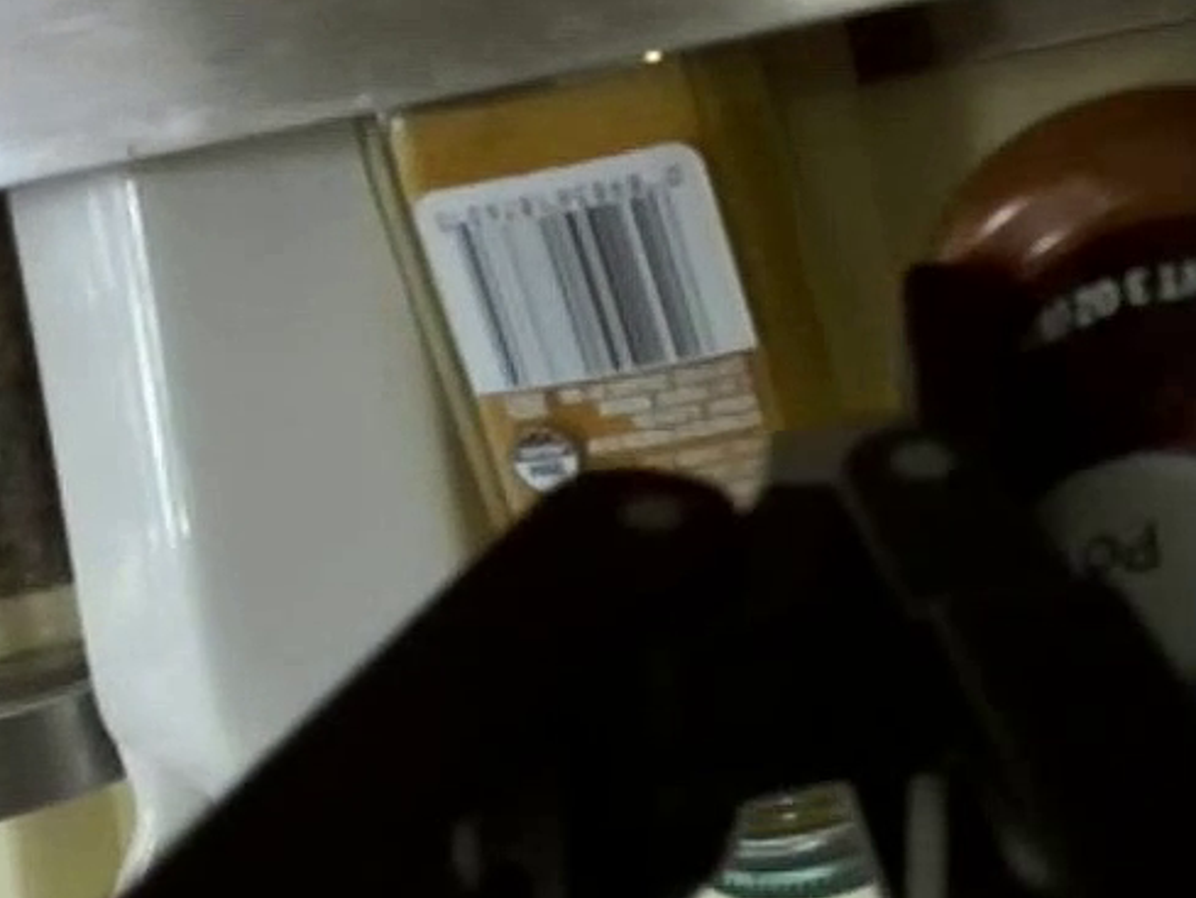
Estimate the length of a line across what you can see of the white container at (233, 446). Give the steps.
Real size: about 5.0 cm
Opposite edges: (70, 530), (468, 464)
Size in the image = sqrt((468 - 70)^2 + (530 - 464)^2) = 403 px
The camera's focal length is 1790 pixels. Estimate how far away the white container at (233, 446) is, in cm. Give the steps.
Distance from the camera = focal length * real size / size in the image = 1790 * 5.0 / 403 = 22.2 cm
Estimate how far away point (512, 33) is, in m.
0.176
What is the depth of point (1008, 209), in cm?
15.7
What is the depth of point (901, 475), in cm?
12.3
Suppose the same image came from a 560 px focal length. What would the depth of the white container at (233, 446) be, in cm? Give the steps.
Distance from the camera = focal length * real size / size in the image = 560 * 5.0 / 403 = 6.9 cm
